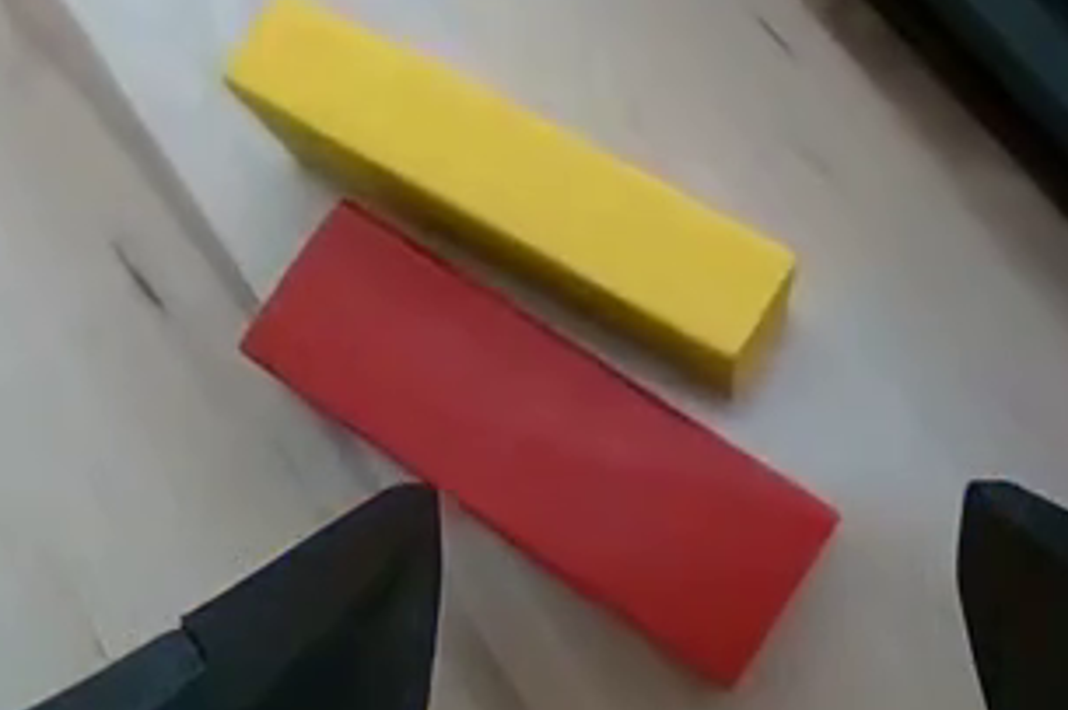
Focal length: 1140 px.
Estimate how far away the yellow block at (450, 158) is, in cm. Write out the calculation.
Real size ≈ 7.7 cm
Endpoints: (235, 45), (771, 327)
Size in the image = √((771 − 235)² + (327 − 45)²) = 606 px
Distance from the camera = focal length × real size ÷ size in the image = 1140 × 7.7 ÷ 606 = 14.5 cm
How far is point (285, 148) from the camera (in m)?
0.17
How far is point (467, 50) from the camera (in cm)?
16.8
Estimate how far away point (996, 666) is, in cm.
9.7
